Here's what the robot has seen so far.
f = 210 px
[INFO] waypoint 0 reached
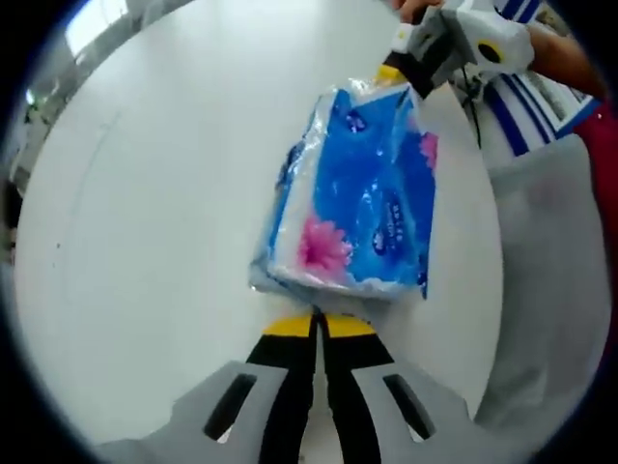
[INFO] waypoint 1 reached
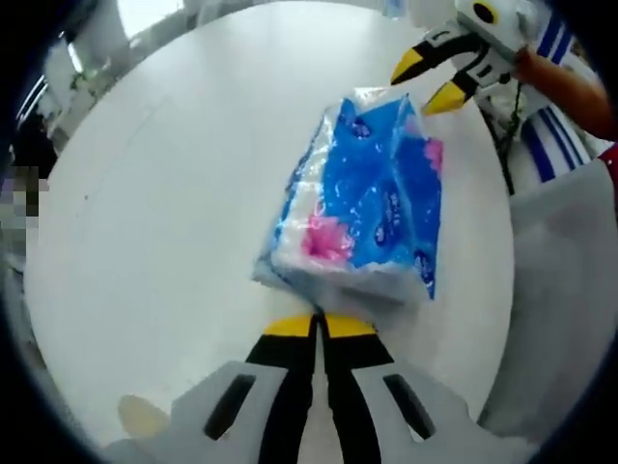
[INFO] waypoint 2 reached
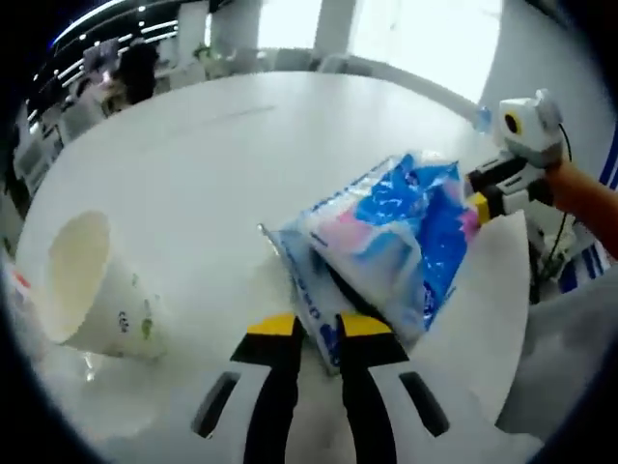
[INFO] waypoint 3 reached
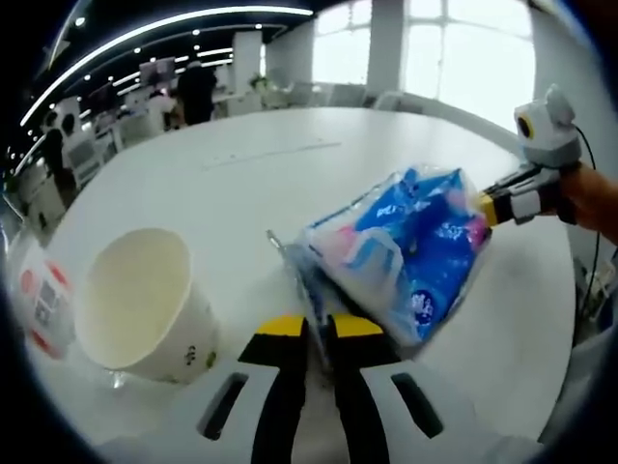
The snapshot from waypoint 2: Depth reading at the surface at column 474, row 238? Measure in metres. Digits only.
0.204
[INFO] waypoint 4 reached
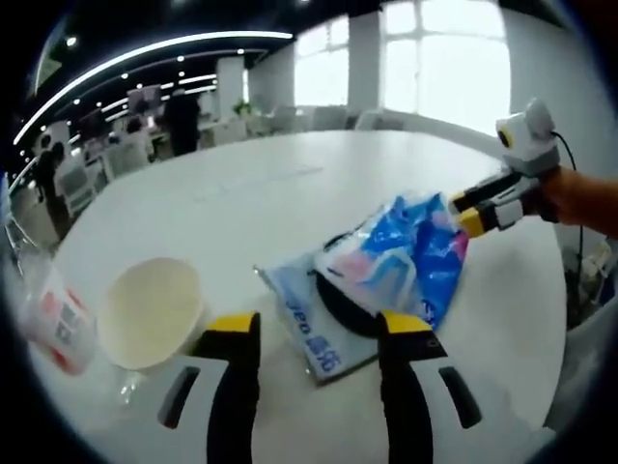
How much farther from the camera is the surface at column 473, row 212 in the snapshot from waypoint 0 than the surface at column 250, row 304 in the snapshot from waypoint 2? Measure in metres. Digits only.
0.070
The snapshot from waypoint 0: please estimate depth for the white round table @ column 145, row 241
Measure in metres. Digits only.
0.134
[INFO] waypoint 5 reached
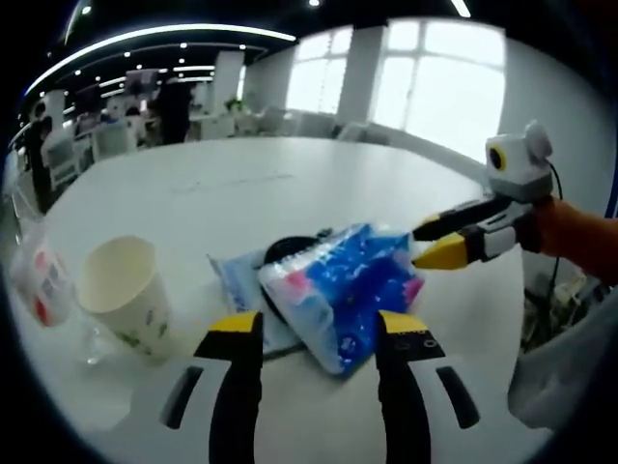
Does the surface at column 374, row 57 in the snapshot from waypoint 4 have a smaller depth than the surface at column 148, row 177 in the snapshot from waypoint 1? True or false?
false
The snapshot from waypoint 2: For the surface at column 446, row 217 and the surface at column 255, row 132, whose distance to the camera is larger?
surface at column 255, row 132
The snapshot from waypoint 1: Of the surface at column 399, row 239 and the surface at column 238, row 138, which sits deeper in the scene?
surface at column 238, row 138
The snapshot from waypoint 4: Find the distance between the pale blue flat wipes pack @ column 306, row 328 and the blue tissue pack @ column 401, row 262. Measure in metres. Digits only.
0.083
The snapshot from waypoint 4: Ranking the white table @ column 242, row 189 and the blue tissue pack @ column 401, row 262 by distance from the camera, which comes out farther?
white table
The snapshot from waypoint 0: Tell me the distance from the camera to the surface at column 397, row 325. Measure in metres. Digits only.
0.148
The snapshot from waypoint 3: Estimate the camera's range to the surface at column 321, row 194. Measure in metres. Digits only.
0.255
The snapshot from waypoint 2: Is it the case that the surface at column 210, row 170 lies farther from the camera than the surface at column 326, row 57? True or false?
false
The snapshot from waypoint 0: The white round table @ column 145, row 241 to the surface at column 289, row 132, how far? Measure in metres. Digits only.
0.170
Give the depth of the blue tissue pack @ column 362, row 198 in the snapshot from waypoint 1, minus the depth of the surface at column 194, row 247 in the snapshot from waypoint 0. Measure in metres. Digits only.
-0.023
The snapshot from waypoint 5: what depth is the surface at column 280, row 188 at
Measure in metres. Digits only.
0.418
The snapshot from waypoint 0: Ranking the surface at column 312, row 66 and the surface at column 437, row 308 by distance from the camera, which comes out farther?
surface at column 312, row 66
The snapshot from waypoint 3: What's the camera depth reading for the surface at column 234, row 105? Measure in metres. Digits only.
2.324
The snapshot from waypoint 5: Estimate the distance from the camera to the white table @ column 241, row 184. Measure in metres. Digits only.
0.409
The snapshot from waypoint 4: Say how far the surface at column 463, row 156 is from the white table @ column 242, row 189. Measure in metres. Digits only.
1.104
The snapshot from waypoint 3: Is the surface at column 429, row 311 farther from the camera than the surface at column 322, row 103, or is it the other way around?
surface at column 322, row 103
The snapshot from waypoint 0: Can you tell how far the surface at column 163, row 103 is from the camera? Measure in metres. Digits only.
0.177
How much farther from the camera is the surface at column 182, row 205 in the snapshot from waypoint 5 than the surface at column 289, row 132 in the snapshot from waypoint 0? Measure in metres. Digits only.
0.116
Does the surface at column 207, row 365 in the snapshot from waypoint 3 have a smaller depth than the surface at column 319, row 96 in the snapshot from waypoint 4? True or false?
true
